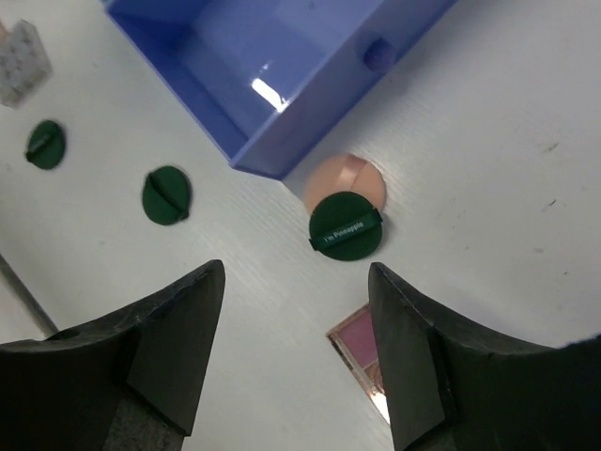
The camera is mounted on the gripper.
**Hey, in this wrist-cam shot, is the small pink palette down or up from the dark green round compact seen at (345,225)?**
Down

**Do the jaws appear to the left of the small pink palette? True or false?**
True

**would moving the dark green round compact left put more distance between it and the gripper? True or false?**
False

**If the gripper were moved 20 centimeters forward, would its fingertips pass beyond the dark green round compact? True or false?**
True

